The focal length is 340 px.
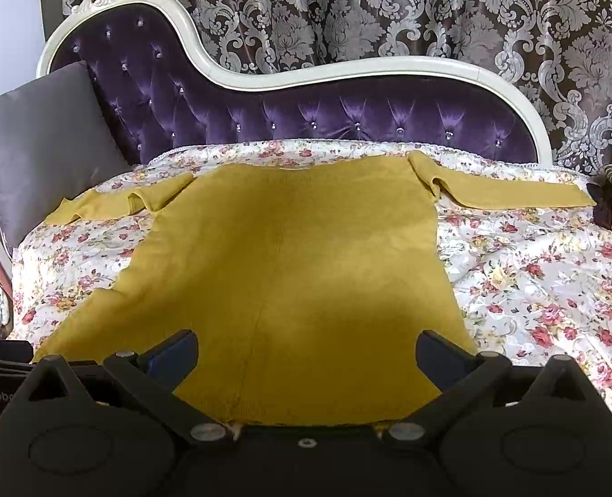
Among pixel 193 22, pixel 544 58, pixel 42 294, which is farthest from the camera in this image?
pixel 193 22

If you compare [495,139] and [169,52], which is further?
[169,52]

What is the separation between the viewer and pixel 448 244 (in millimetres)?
375

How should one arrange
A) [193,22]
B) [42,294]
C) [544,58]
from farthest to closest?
[193,22], [544,58], [42,294]

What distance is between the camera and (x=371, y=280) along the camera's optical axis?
1.046 ft

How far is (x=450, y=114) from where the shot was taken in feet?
1.875

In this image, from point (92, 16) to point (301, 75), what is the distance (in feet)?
2.175

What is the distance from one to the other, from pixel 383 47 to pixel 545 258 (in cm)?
51.8

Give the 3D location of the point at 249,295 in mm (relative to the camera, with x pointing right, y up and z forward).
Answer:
(-55, -46, 320)

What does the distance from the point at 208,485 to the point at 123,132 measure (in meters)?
0.962

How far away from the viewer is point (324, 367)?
243mm

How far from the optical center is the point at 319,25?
66.1cm

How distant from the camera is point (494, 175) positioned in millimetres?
536

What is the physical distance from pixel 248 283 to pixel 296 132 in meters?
0.481

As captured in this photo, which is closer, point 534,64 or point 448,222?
point 448,222

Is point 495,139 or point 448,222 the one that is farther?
point 495,139

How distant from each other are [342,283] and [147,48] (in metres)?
0.820

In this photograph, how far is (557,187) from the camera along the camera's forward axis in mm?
487

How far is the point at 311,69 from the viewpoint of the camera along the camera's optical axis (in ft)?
2.195

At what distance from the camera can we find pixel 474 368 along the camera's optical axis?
86mm

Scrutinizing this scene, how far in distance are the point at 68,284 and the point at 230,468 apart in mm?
431

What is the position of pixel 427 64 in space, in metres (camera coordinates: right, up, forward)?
(0.242, 0.369, 0.568)

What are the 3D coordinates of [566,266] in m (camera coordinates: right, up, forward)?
(0.319, -0.020, 0.320)
